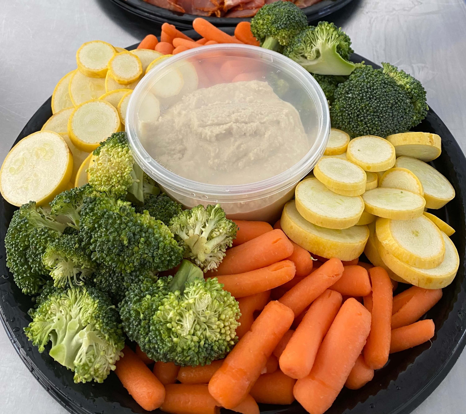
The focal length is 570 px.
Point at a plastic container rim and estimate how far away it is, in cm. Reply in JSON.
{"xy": [235, 189], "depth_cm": 31.2}
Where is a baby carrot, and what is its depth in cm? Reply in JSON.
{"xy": [250, 355], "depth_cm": 28.3}
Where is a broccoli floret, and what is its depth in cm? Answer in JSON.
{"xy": [181, 318], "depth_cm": 27.7}
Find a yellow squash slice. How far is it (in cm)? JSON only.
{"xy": [323, 235], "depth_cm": 31.9}
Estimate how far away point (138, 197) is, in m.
0.332
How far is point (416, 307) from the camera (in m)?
0.315
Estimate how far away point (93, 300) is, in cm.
28.7
